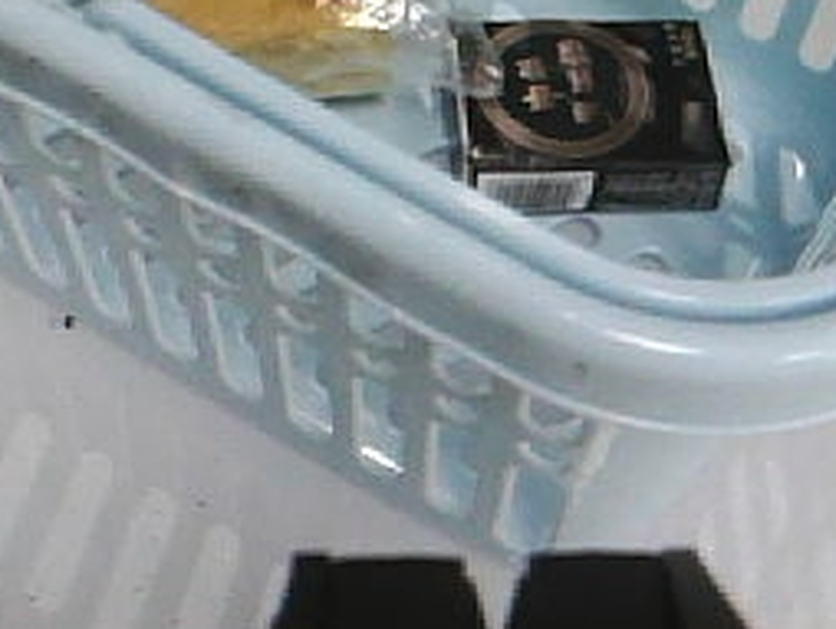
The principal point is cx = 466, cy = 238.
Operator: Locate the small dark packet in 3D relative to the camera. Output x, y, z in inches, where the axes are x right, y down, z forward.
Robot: (1.2, -1.3, 17.1)
